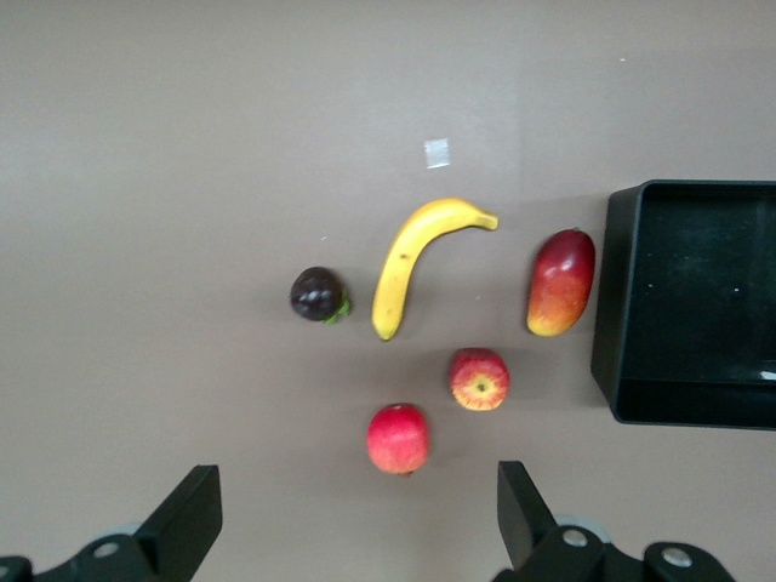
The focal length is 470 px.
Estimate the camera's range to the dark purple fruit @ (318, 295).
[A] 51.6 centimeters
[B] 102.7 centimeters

A

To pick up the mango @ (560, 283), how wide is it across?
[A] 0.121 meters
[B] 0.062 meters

B

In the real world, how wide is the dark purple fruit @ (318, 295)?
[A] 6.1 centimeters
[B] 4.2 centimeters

A

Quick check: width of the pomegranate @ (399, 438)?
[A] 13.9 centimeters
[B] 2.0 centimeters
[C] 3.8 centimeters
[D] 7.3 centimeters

D

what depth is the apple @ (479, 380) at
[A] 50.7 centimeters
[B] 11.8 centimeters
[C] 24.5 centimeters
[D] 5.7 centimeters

A

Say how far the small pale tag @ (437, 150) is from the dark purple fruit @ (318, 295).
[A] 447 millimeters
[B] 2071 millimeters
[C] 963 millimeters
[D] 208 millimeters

D

